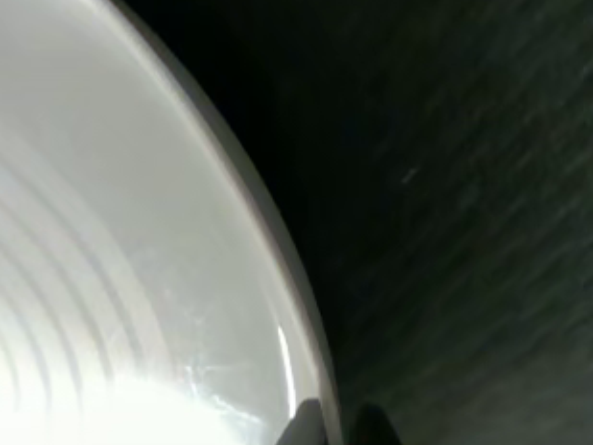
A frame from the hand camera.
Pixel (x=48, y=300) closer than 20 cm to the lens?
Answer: yes
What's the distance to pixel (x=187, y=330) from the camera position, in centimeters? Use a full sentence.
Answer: In camera coordinates, pixel (x=187, y=330) has a depth of 11 cm.
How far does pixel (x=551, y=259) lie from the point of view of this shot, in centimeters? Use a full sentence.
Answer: Pixel (x=551, y=259) sits 9 cm from the camera.
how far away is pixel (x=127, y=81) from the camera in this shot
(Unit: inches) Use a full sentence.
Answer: Relative to the camera, pixel (x=127, y=81) sits at a depth of 4 in.
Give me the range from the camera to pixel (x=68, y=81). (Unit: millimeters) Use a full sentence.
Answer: Pixel (x=68, y=81) has a depth from the camera of 98 mm.
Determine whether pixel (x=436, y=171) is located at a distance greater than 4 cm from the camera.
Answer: yes
